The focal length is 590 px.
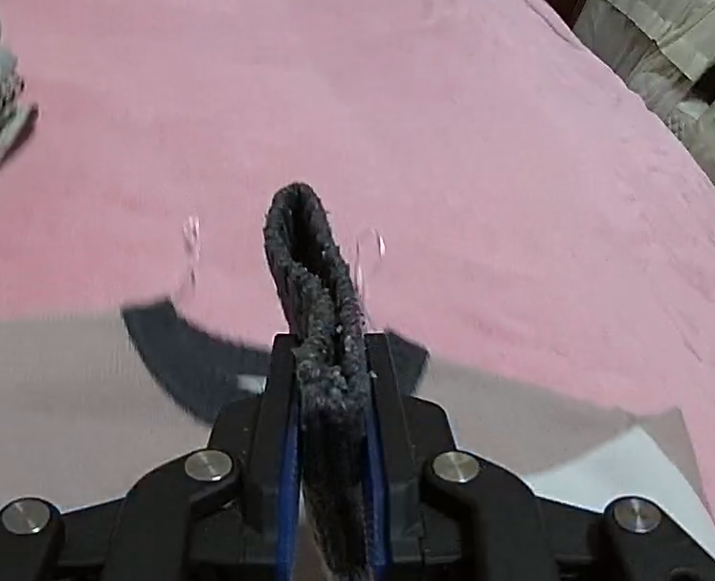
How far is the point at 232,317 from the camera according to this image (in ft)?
1.15

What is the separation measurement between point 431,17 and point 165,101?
20.48 inches

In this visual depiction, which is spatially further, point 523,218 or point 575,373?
point 523,218

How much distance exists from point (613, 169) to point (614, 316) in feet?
0.84

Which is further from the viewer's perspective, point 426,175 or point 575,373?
point 426,175

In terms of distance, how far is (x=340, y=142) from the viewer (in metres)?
0.51

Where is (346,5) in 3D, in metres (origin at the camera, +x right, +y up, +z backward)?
(-0.011, 0.408, -0.777)

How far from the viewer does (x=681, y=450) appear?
1.228 feet

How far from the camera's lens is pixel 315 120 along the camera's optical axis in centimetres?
52.6

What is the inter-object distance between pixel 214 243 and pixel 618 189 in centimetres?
45.2

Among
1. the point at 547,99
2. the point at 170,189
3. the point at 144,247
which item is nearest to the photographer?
the point at 144,247

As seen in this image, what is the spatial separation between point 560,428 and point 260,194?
0.27m

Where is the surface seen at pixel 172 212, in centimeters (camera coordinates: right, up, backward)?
(-12.8, 5.2, -39.3)

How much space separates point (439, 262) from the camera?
44.0 cm

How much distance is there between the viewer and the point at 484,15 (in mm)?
927

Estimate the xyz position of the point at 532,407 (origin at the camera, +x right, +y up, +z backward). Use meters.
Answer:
(0.112, -0.077, -0.364)

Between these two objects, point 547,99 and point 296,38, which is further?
point 547,99

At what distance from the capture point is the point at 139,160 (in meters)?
0.42

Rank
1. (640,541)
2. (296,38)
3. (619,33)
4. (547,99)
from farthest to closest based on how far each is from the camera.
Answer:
(619,33) > (547,99) > (296,38) > (640,541)

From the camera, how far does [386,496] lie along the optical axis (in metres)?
0.08

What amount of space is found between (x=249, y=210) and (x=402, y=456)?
35.5 centimetres

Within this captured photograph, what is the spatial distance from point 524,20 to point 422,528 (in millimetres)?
1088

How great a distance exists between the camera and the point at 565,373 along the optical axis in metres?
0.40
